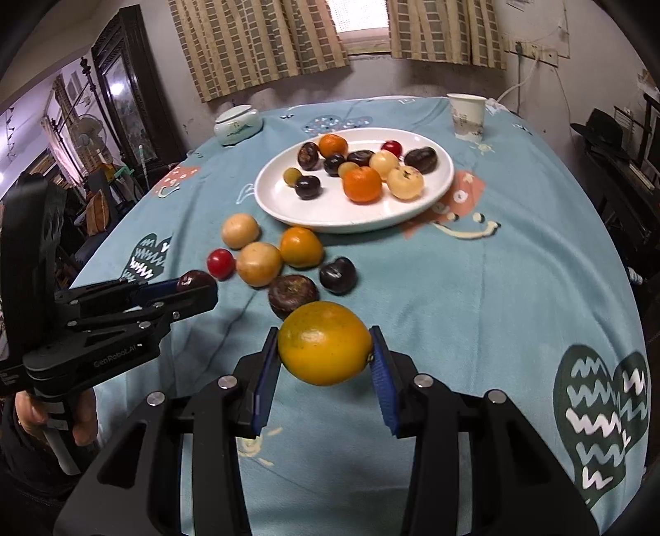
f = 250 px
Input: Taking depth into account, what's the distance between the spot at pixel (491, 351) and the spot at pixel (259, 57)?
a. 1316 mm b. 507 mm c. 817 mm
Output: a. 1316 mm
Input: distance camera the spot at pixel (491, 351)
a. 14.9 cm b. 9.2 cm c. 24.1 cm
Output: a. 14.9 cm
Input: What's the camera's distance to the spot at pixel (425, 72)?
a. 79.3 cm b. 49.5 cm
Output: a. 79.3 cm
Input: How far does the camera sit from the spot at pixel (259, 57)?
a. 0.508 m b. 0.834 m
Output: b. 0.834 m
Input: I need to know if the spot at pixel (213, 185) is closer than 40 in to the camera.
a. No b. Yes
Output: b. Yes
